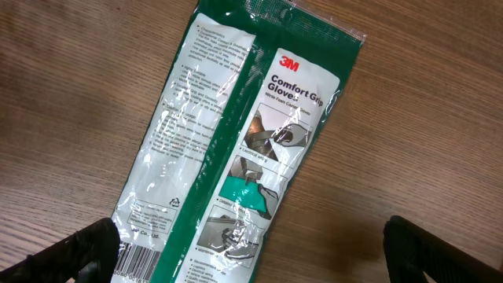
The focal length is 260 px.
> After a horizontal flip of the picture, would the packet located at (266, 58) sit further to the right or left than the barcode?
left
> To set a sponge in the opposite half of the image from the barcode, should the robot put it in the left or right half?
right
